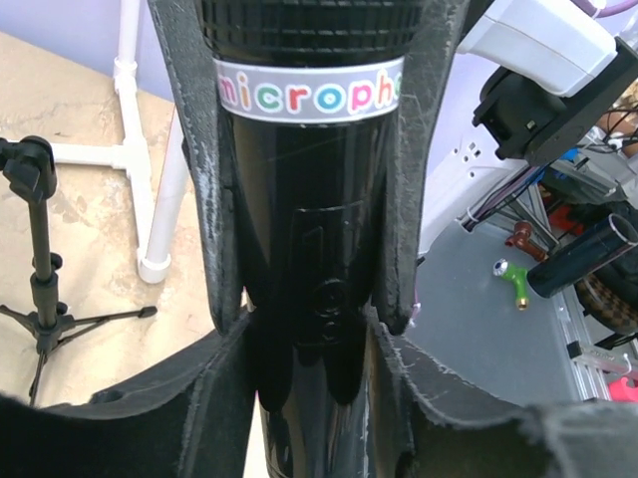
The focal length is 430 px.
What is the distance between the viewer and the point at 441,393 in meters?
0.074

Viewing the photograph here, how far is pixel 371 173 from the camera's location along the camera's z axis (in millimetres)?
88

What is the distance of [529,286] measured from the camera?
0.881 m

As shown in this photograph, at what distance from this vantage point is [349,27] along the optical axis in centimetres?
7.0

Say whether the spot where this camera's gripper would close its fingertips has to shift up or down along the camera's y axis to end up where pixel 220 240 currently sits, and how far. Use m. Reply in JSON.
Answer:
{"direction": "up", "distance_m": 0.025}

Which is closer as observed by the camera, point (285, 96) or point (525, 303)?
point (285, 96)

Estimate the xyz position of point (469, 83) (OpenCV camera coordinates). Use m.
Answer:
(0.253, -0.263, 0.711)

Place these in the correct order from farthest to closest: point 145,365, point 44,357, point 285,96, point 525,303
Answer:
1. point 525,303
2. point 145,365
3. point 44,357
4. point 285,96

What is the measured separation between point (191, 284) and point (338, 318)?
1.687 ft

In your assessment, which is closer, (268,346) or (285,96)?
(285,96)

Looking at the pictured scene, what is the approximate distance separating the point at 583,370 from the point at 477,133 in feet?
2.010

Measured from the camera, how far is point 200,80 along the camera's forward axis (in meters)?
0.090

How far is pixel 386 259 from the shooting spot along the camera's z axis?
94 millimetres

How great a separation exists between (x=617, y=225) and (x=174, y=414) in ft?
2.897

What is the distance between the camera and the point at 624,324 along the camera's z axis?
1.224 meters

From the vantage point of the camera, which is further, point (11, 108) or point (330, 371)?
point (11, 108)

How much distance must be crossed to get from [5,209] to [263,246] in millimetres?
583

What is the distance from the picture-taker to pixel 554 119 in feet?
1.267

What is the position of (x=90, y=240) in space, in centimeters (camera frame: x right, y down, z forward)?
(-29.4, 0.2, 56.1)

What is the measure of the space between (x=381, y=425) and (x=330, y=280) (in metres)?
0.035

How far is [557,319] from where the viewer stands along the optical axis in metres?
0.860

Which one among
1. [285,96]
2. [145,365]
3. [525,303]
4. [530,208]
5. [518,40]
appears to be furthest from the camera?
[530,208]

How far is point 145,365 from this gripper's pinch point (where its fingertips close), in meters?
0.423

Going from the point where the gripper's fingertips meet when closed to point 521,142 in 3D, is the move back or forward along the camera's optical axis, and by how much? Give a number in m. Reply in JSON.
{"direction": "forward", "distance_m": 0.262}

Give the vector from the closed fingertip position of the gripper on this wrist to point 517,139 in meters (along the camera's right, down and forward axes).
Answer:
(0.197, -0.123, 0.264)

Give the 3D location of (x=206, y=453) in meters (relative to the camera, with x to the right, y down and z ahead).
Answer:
(-0.021, 0.040, 0.080)

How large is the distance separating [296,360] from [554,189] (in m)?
1.524
